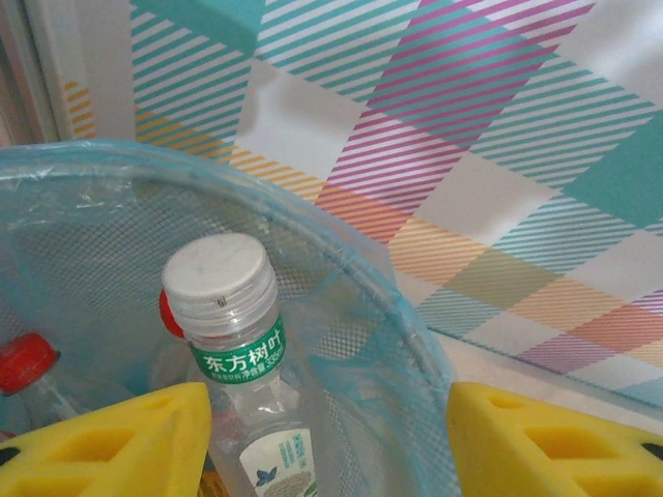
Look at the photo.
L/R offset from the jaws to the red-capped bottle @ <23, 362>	left: 158 mm
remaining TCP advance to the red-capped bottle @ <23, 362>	95 mm
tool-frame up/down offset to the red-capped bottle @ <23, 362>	down: 72 mm
